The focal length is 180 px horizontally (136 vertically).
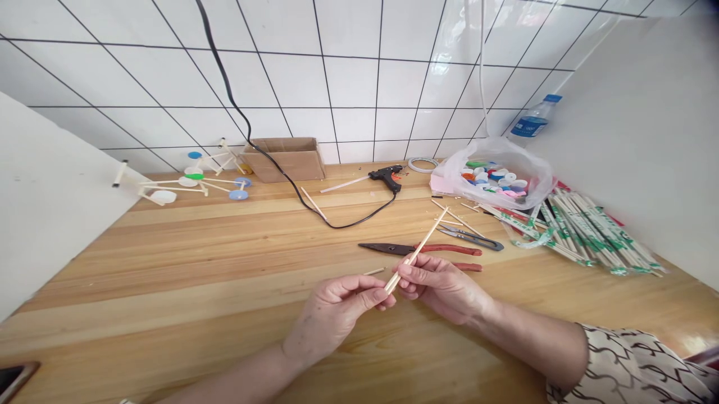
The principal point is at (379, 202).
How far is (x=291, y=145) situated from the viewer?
0.42m

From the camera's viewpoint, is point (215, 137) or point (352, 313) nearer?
point (352, 313)

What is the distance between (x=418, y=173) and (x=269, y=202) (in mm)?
379

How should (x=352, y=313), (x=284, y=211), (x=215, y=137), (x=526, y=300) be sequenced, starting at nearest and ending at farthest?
1. (x=352, y=313)
2. (x=526, y=300)
3. (x=284, y=211)
4. (x=215, y=137)

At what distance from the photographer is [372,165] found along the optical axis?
20.22 inches

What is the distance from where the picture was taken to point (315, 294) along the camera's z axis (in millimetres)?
185

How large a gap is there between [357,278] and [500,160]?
22.45 inches

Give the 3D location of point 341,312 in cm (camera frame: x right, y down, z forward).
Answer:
(-3.7, 14.1, 16.9)

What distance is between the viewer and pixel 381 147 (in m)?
0.49

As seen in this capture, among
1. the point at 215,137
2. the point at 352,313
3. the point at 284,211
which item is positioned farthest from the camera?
the point at 215,137

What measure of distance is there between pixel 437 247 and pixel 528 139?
1.583 feet

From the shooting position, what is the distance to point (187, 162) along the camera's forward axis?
434mm

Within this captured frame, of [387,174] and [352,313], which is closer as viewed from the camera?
[352,313]

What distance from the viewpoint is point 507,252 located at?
0.32 metres

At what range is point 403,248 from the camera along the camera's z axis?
299mm

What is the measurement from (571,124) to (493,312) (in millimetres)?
590

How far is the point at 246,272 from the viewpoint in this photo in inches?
10.50

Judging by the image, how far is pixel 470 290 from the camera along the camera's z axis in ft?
0.61

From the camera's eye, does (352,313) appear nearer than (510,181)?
Yes

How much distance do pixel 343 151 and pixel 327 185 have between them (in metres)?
0.14

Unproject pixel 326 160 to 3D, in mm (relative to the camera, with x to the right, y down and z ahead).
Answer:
(-148, -155, 489)

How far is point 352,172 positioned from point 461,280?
0.40 meters

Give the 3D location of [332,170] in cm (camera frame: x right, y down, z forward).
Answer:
(-13.0, -11.5, 48.5)
